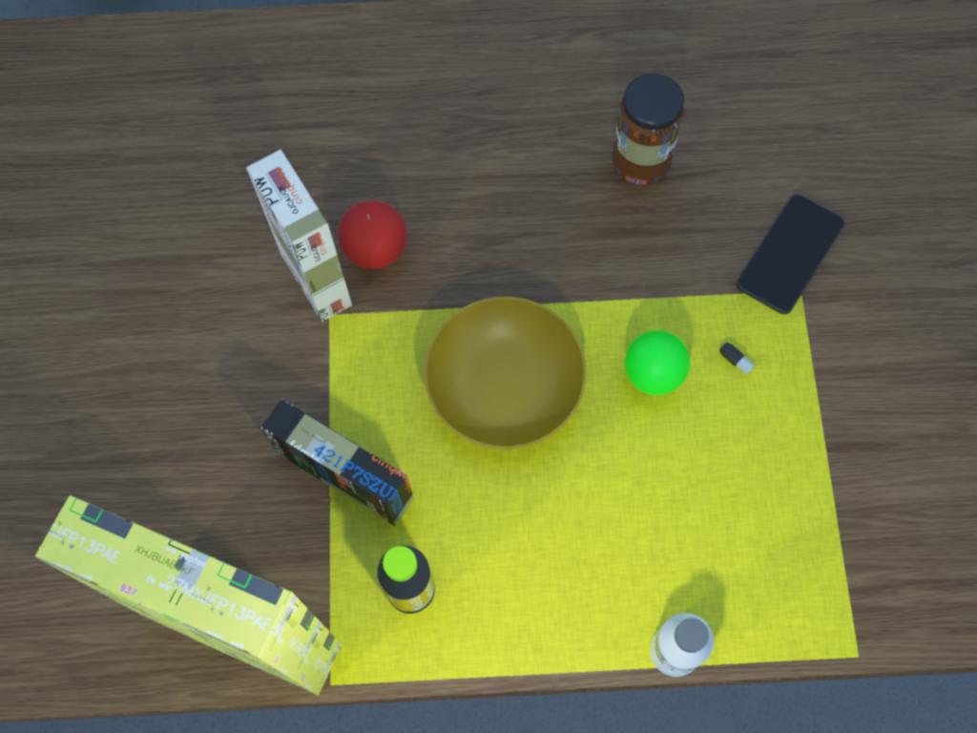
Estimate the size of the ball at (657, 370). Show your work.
Real size: about 6.7 cm
Edge pixels: (657, 330), (657, 394)
Size in pixels = 394 - 330 = 64 px
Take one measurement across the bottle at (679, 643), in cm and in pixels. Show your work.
Real size: about 4.8 cm
Edge pixels: (662, 626), (699, 663)
Size in pixels = sqrt((699 - 662)^2 + (663 - 626)^2) = 52 px
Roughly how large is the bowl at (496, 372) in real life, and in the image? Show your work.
Real size: about 17.2 cm
Edge pixels: (424, 372), (586, 372)
Size in pixels = 586 - 424 = 162 px
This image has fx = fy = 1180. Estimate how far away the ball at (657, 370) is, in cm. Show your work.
Depth = focal length * real size / size in pixels = 1180 * 6.7 / 64 = 123.5 cm
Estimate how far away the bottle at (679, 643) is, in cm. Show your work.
Depth = focal length * real size / size in pixels = 1180 * 4.8 / 52 = 108.9 cm
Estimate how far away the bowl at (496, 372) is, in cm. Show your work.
Depth = focal length * real size / size in pixels = 1180 * 17.2 / 162 = 125.3 cm
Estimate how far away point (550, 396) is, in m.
1.28
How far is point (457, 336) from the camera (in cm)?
128.5
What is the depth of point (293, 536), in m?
1.23
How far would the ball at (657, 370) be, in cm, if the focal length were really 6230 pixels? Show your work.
Depth = focal length * real size / size in pixels = 6230 * 6.7 / 64 = 652.2 cm
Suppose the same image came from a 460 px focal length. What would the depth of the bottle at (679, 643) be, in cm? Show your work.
Depth = focal length * real size / size in pixels = 460 * 4.8 / 52 = 42.5 cm
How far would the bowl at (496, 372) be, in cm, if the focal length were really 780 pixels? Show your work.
Depth = focal length * real size / size in pixels = 780 * 17.2 / 162 = 82.8 cm
